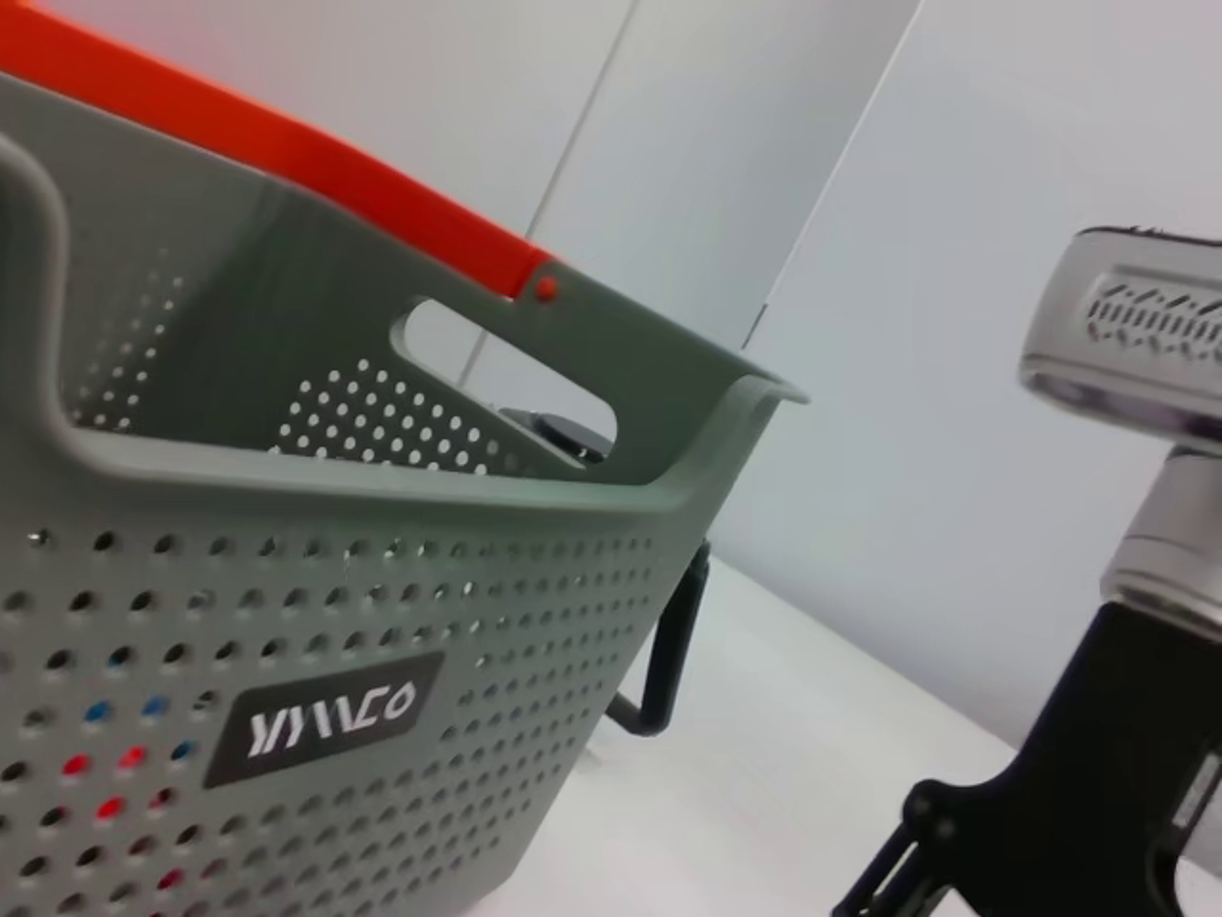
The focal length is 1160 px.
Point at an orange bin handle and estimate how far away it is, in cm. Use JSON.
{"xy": [48, 52], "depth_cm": 37.8}
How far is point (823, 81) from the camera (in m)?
0.844
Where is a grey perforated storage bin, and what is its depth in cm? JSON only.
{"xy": [308, 686], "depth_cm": 22.5}
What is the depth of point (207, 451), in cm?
17.5
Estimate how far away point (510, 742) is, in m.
0.314
